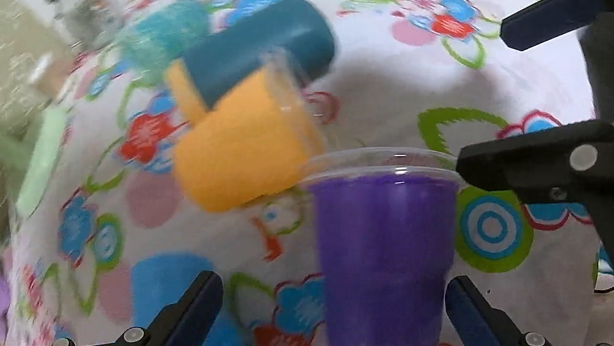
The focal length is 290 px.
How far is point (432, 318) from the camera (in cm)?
10.2
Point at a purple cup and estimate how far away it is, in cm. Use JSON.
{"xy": [379, 261], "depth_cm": 9.6}
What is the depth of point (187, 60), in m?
0.16
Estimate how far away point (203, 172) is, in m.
0.14
